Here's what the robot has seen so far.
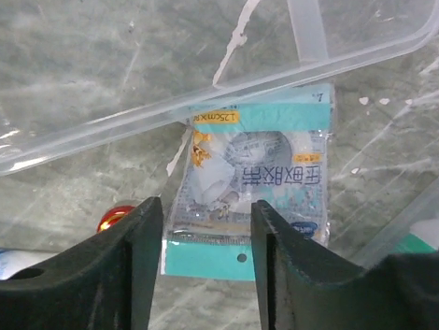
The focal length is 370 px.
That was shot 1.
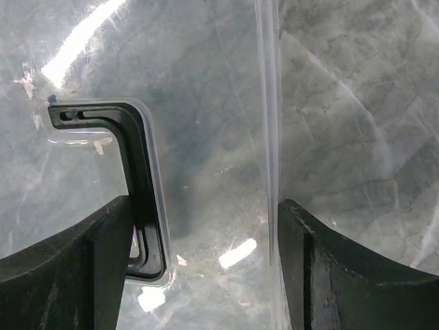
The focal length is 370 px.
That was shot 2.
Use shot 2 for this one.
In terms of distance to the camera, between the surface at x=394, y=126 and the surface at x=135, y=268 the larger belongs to the surface at x=135, y=268.
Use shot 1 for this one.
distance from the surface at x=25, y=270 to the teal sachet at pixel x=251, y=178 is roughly 10.3 centimeters
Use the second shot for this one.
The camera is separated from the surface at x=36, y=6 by 14.7 centimeters.
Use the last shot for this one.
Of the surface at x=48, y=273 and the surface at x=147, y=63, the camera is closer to the surface at x=48, y=273.
